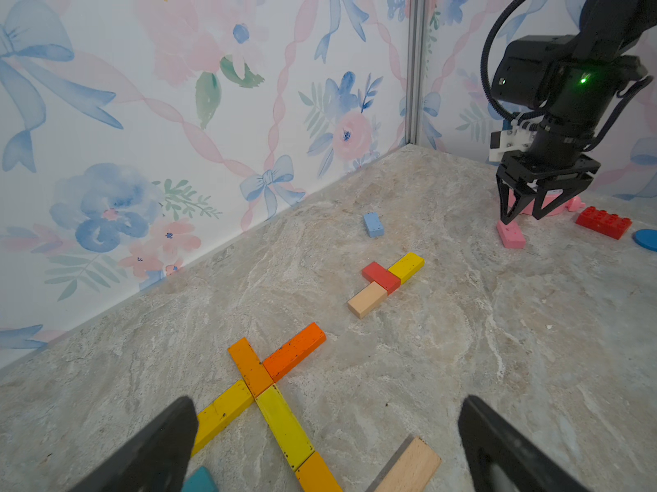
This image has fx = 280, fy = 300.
Input: Is the gripper going to be short of the yellow block located at 295,445 even after moving 70 mm in the direction it points? (Y/N)
Output: Y
Input: To grab the yellow block located at 295,445, do I steer left or right? Reply in plain English.
Output: Pretty sure it's left.
Input: you need to point at the yellow block located at 295,445 - up or down in your camera picture? Reply in plain English.
Output: Down, in the camera frame.
